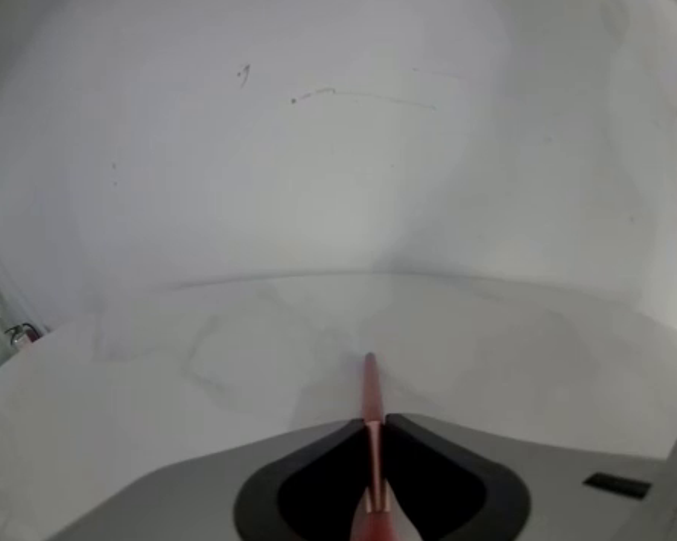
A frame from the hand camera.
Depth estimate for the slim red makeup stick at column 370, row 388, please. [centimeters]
11.7 centimeters, roughly.
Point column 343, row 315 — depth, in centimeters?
About 18.1 centimeters from the camera.
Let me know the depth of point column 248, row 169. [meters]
Depth: 0.232 meters.
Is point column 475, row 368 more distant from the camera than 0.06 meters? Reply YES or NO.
YES
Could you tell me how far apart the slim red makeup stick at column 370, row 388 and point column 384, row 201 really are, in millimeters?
About 179 millimeters apart.
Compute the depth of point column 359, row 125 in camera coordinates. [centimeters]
Roughly 20.5 centimeters.
